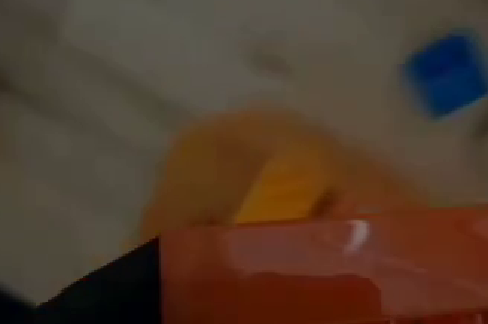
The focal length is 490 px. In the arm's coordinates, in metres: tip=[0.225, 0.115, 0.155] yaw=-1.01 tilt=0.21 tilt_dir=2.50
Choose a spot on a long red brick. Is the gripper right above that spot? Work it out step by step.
Long red brick: at (338, 277)
Going straight down, the gripper lands at: (336, 249)
Gap right in the image ≈ 0.002 m
Gap up in the image ≈ 0.009 m (as if seen from straight overhead; perspective puts the point's pixel below the landing spot)
Image right, in the arm's axes = (cos(yaw), sin(yaw)) = (cos(-1.01), sin(-1.01)) = (0.532, -0.847)
Image up, in the arm's axes = (-sin(yaw), cos(yaw)) = (0.847, 0.532)
Move = gap right * image right + gap up * image up = 0.002 * (0.532, -0.847) + 0.009 * (0.847, 0.532) = (0.009, 0.003) m
Goal = tip + move = (0.225, 0.115) + (0.009, 0.003) = (0.234, 0.118) m
Length of the move = sqrt(0.009^2 + 0.003^2) = 0.009 m
Lined up (within 0.02 m)? 0.009 < 0.02, so yes
